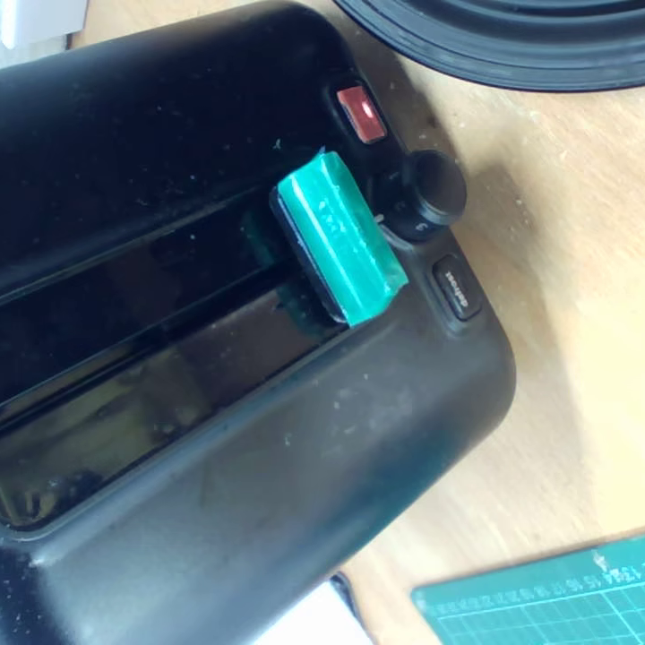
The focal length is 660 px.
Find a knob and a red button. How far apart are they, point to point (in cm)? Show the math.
Knob: pixel (431, 187), depth ~ 26.8 cm
Red button: pixel (360, 114), depth ~ 28.4 cm
Offset across the image ~ 4.4 cm
Depth offset = 28.4 - 26.8 = 1.6 cm
Total distance = sqrt(offset across the image**2 + depth offset**2) = sqrt(4.4**2 + 1.6**2) = 4.7 cm
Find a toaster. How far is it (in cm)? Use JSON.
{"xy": [101, 358], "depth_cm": 20.0}
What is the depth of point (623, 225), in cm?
27.4
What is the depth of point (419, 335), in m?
0.270
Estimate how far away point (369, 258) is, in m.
0.235
